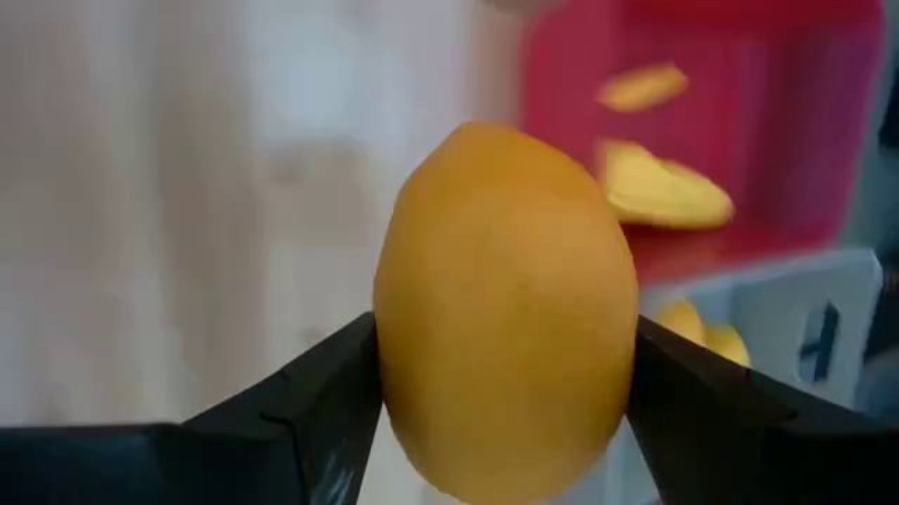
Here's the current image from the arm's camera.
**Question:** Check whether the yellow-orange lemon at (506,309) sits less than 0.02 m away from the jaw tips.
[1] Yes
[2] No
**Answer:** [2]

